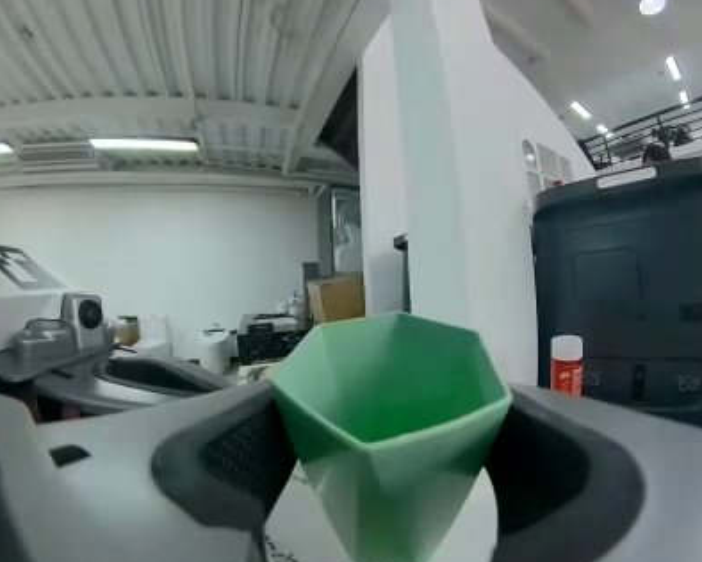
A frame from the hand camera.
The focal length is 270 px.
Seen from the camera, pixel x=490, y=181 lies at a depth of 20 in.
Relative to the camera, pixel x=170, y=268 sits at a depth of 137 in.
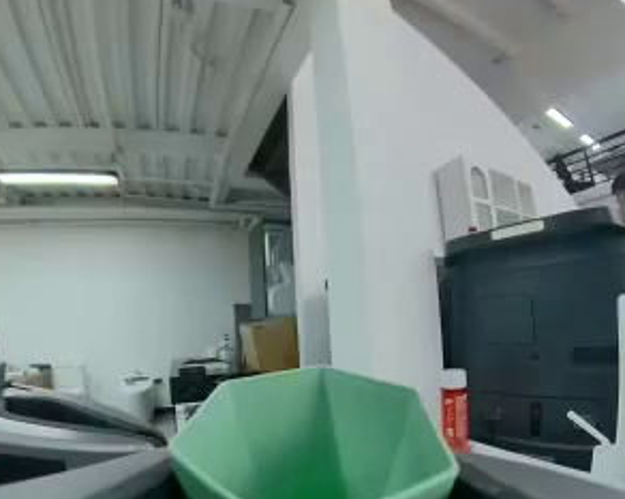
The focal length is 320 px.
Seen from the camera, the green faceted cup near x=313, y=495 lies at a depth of 4 in.
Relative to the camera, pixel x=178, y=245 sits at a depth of 161 in.
